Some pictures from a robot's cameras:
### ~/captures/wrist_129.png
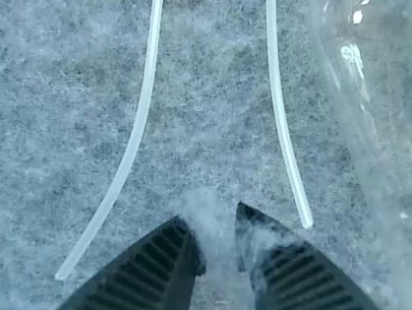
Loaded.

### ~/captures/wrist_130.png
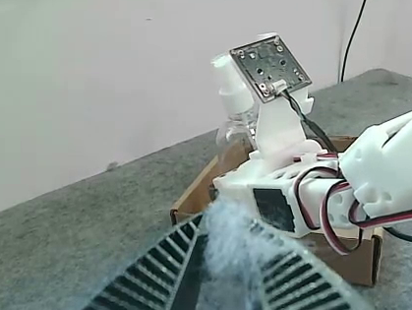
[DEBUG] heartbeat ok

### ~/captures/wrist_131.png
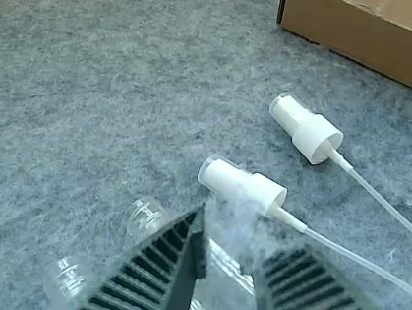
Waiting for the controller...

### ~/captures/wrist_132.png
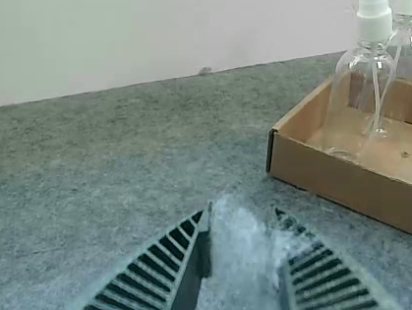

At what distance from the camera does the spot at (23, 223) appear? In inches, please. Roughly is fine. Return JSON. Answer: {"result_in": 12}
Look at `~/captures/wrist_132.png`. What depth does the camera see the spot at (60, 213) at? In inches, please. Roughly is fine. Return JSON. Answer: {"result_in": 12}
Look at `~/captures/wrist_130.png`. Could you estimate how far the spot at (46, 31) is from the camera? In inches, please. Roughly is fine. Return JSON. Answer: {"result_in": 17}
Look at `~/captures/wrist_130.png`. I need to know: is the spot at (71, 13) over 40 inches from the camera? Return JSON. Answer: {"result": false}
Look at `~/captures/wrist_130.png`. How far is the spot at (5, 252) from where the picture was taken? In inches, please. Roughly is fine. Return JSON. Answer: {"result_in": 15}
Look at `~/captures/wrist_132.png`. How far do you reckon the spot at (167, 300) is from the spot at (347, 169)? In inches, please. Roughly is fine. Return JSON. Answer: {"result_in": 9}
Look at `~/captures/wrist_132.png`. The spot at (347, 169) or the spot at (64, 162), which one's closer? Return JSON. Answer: {"result": "spot at (347, 169)"}
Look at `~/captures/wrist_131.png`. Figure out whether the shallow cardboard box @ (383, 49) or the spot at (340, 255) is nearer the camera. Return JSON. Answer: {"result": "spot at (340, 255)"}
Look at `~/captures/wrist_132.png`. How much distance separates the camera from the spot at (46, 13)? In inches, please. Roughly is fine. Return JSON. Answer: {"result_in": 16}
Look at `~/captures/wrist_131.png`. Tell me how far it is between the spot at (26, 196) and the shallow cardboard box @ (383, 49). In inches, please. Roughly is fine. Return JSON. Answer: {"result_in": 9}
